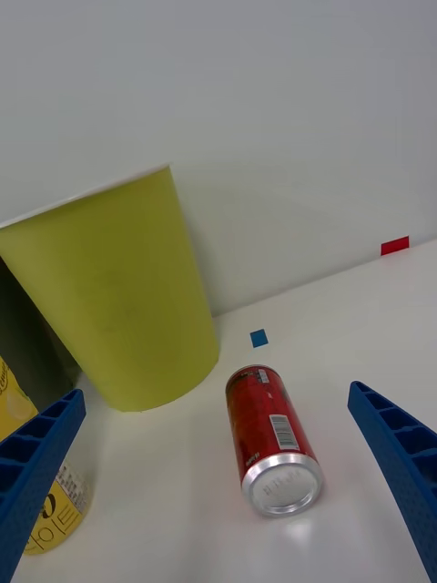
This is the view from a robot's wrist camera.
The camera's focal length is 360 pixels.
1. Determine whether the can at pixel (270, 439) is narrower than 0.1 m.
Yes.
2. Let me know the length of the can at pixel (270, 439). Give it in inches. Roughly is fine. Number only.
4
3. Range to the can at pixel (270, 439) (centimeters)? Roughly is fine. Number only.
23
